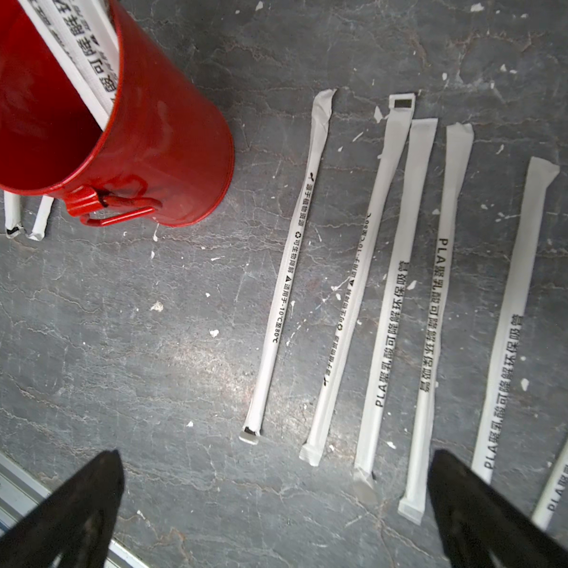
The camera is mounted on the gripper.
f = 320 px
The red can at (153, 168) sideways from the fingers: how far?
left: 2.5 in
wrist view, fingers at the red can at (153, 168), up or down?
up
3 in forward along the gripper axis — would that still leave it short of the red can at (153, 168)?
yes
